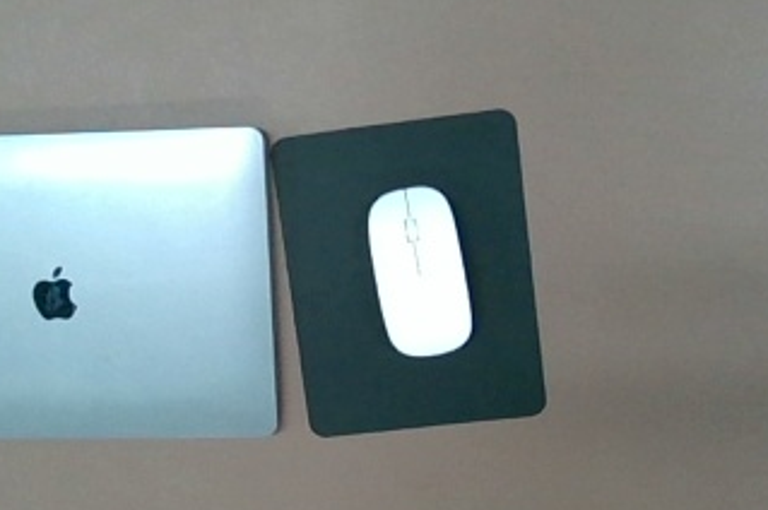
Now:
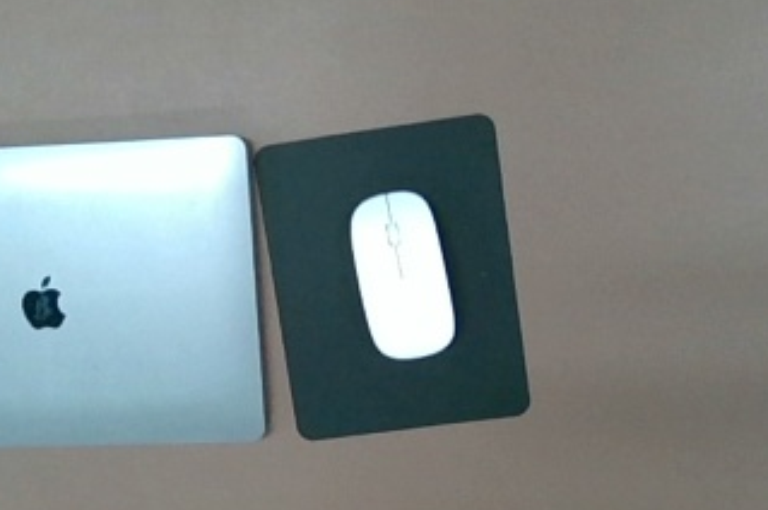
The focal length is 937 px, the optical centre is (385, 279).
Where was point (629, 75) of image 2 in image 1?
[653, 73]
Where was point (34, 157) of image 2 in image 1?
[48, 145]
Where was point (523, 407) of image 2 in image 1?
[539, 407]
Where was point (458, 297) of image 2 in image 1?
[476, 294]
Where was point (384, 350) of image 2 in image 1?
[399, 347]
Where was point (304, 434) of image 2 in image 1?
[317, 430]
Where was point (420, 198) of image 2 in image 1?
[439, 193]
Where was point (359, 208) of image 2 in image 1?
[378, 202]
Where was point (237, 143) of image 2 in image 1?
[254, 134]
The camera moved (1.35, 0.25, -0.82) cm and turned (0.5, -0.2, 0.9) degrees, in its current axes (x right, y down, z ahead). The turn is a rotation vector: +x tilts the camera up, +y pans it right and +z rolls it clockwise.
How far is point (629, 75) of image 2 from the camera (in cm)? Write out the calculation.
In image 1: (653, 73)
Lens distortion: small
With the camera's turn undone = (653, 73) rotated by (-0.5, 0.2, -0.9) degrees = (653, 77)
Disparity in x = 653 - 629 = 24 px
Pixels from centre = 653 - 385 = 268 px
Depth = (focal length * move right - pixels from centre * move ahead) / disparity = (937 * 1.35 - 268 * (-0.82)) / 24 = (1264.95 - (-219.76)) / 24 = 1484.71 / 24 = 61.9 cm
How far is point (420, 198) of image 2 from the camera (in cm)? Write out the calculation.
In image 1: (439, 193)
Lens distortion: small
With the camera's turn undone = (439, 193) rotated by (-0.5, 0.2, -0.9) degrees = (441, 200)
Disparity in x = 441 - 420 = 21 px
Pixels from centre = 441 - 385 = 56 px
Depth = (focal length * move right - pixels from centre * move ahead) / disparity = (937 * 1.35 - 56 * (-0.82)) / 21 = (1264.95 - (-45.92)) / 21 = 1310.87 / 21 = 62.4 cm
